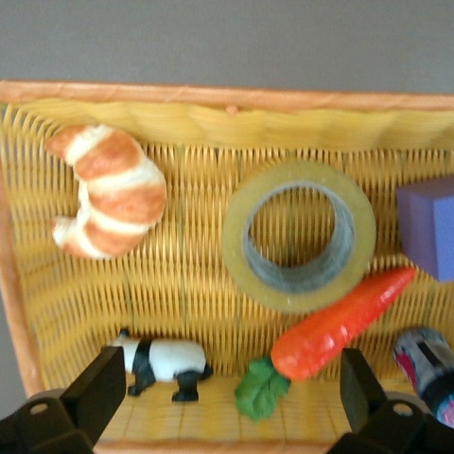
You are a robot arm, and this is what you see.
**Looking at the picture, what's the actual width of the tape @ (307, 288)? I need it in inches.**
~4.3in

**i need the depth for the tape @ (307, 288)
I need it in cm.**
~28.1cm

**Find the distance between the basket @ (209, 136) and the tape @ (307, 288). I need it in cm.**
~13.7cm

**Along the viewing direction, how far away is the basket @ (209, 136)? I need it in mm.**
~276mm

